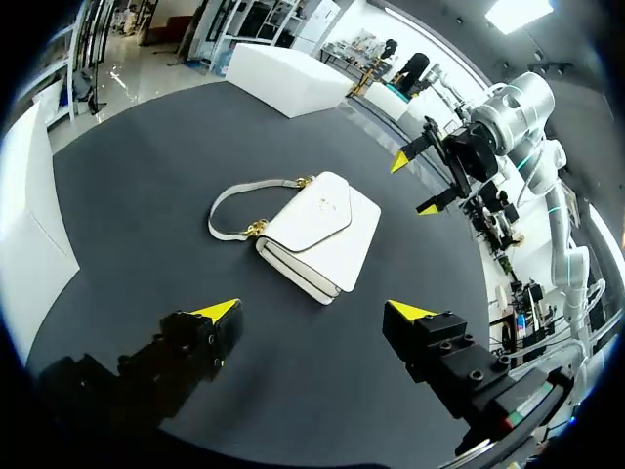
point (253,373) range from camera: 19.8 centimeters
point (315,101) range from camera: 56.2 centimeters
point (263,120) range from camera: 47.7 centimeters
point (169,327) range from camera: 6.4 centimeters
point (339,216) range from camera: 31.6 centimeters
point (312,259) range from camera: 25.2 centimeters
